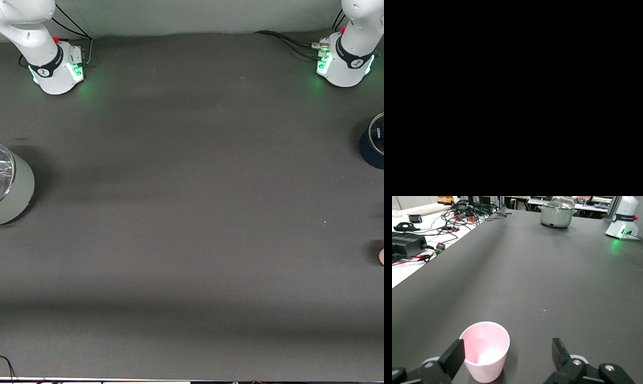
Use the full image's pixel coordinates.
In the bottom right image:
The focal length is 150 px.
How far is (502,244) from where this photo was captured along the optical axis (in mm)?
790

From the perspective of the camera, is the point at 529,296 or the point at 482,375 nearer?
the point at 482,375

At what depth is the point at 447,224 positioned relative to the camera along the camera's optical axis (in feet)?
3.345

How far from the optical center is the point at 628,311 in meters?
0.436

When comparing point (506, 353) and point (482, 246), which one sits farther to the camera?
point (482, 246)

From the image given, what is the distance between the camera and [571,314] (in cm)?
40.6

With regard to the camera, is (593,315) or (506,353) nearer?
(506,353)

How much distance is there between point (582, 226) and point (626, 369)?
4.269ft

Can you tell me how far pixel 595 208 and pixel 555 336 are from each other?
9.648 feet

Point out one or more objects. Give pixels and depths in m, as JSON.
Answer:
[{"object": "cup", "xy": [485, 351], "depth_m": 0.291}]

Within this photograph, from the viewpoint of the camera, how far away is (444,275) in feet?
1.689

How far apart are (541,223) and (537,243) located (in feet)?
1.680

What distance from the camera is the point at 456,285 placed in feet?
1.558

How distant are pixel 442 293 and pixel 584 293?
43.7cm

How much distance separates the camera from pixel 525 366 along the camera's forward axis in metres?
0.286

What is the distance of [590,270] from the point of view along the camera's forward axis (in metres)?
0.625

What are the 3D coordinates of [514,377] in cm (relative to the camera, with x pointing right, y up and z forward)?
(-0.7, -15.2, 26.8)

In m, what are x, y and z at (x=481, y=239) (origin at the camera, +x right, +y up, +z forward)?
(-0.205, 0.284, 0.826)
